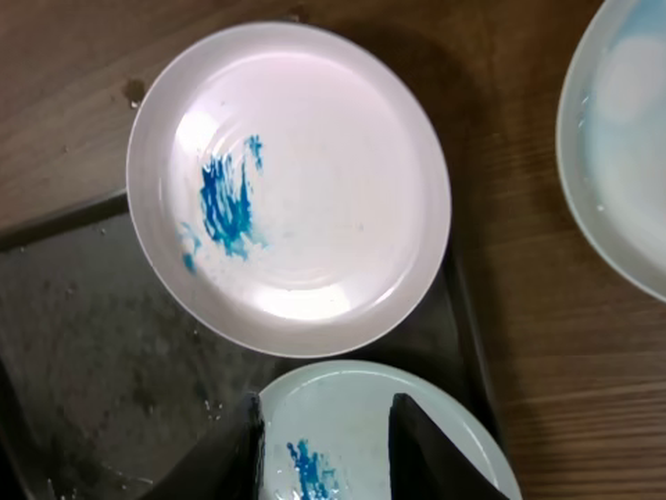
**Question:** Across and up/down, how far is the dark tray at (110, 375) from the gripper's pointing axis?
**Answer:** 171 mm left, then 166 mm down.

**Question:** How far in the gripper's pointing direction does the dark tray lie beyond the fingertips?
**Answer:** 206 mm.

